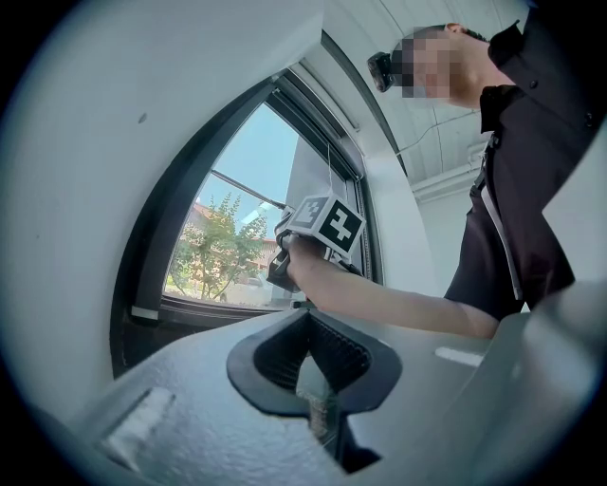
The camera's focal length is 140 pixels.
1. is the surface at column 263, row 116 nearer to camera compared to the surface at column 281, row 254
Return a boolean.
false
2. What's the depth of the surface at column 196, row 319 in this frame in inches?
It's about 5.6 inches away.
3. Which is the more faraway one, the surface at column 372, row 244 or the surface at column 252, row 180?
The surface at column 372, row 244 is further.
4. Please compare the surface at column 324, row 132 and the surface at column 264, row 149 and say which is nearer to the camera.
Going with the surface at column 264, row 149.
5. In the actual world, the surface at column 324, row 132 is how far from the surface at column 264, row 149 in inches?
Somewhere around 12.8 inches.
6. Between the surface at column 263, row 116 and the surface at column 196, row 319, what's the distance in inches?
That's roughly 27.0 inches.
